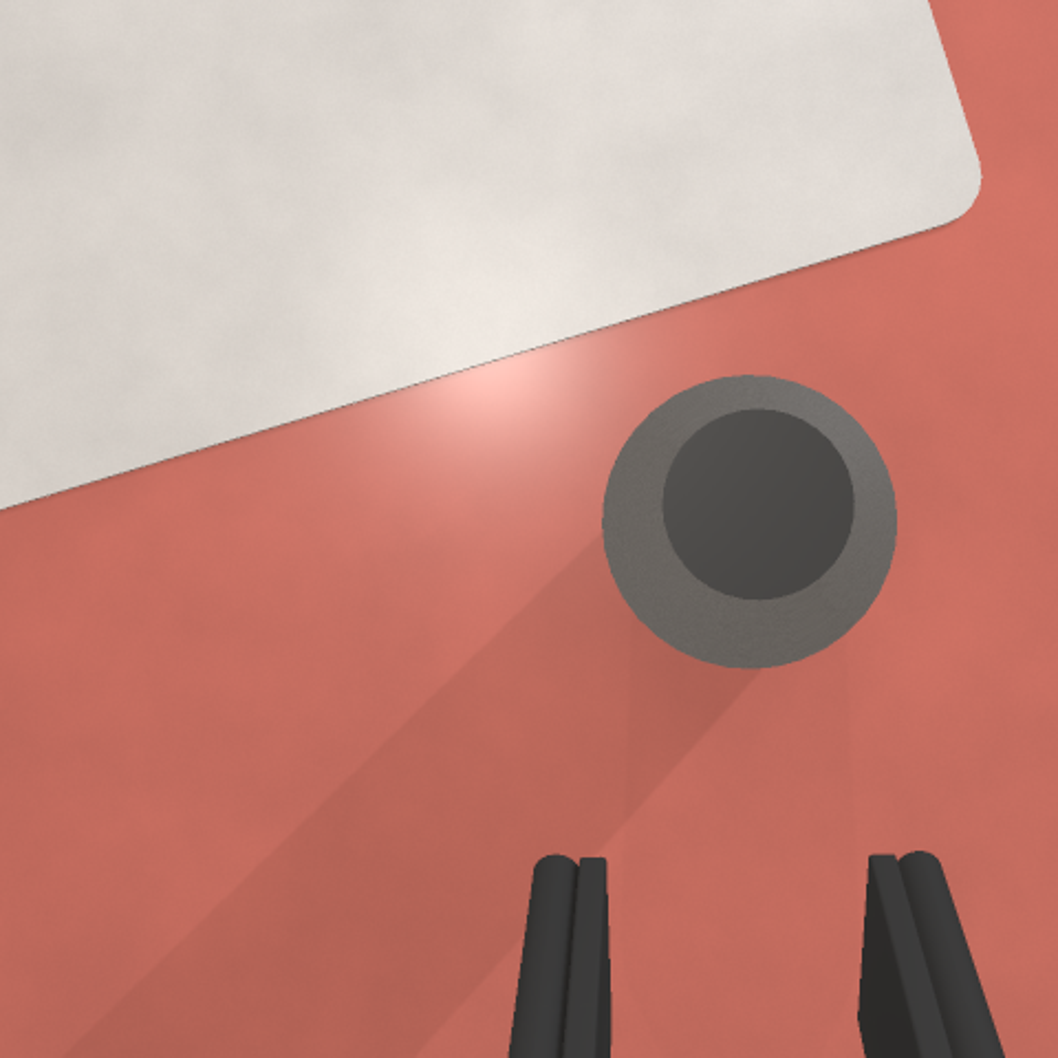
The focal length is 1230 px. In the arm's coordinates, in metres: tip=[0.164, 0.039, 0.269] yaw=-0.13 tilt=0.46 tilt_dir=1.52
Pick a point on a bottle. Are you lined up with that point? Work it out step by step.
Bottle: pixel (750, 521)
Going straight down, the gripper lands at: (716, 691)
Error right in the picture ≈ 0.005 m
Error up in the picture ≈ 0.039 m
Picture right, in the arm's axes = (cos(yaw), sin(yaw)) = (cos(-0.13), sin(-0.13)) = (0.992, -0.130)
Picture up, in the arm's axes = (-sin(yaw), cos(yaw)) = (0.130, 0.992)
Move = error right × picture right + error up × picture up = 0.005 × (0.992, -0.130) + 0.039 × (0.130, 0.992) = (0.010, 0.038) m
New position = tip + move = (0.164, 0.039) + (0.010, 0.038) = (0.174, 0.077) m
Length of the move = √(0.010² + 0.038²) = 0.039 m
Lined up (within 0.02 m)? 0.039 ≥ 0.02, so no
